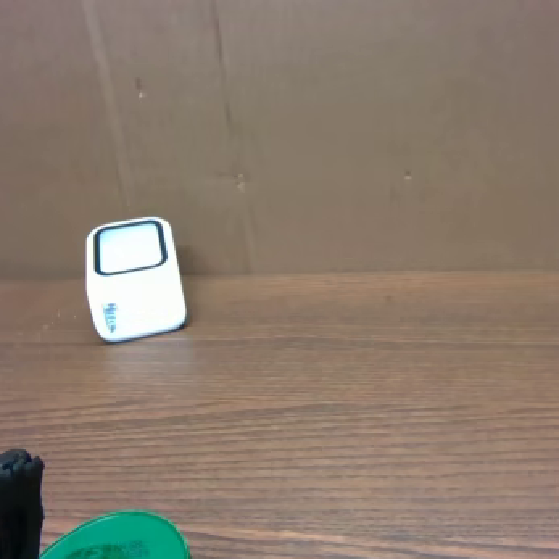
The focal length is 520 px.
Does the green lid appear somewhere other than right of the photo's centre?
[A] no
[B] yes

B

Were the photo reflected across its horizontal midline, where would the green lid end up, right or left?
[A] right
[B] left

B

